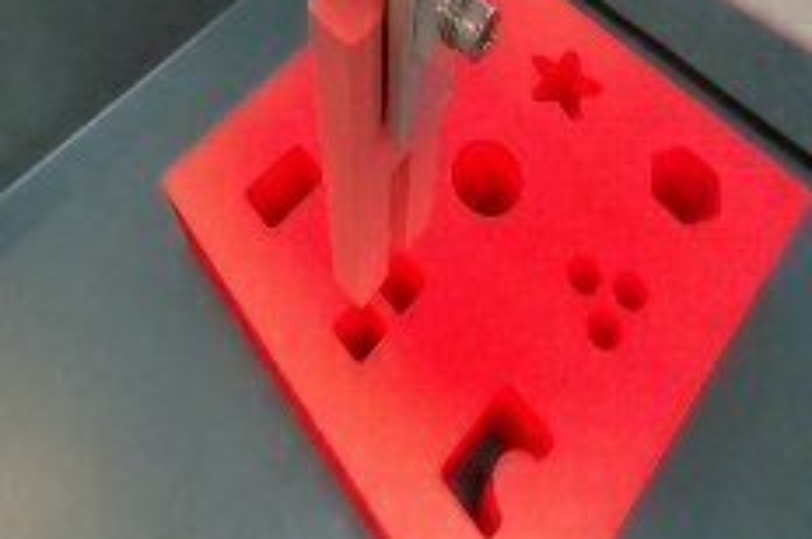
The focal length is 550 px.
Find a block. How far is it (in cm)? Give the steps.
Location: (495, 407)
Edges: (323, 451), (635, 56)
Size in pixels = sqrt((635 - 323)**2 + (451 - 56)**2) = 503 px
Actual size ~ 22.8 cm
Distance from the camera = focal length * actual size / size in pixels = 550 * 22.8 / 503 = 24.9 cm
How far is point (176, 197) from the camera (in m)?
0.275
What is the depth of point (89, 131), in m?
0.364
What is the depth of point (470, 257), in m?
0.253
